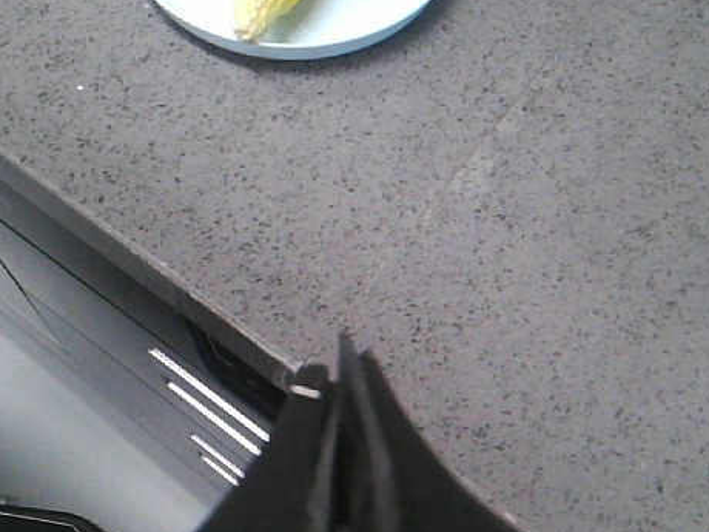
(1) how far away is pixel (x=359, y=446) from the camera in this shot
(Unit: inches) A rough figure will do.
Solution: ~4 in.
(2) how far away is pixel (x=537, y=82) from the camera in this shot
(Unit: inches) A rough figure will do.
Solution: ~15 in.
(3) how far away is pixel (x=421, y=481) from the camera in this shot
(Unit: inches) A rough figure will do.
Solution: ~3 in.
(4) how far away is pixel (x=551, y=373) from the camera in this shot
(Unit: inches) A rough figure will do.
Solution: ~12 in.
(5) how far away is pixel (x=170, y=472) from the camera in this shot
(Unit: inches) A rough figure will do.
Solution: ~40 in.
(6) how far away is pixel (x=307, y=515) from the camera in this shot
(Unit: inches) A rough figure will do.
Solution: ~3 in.
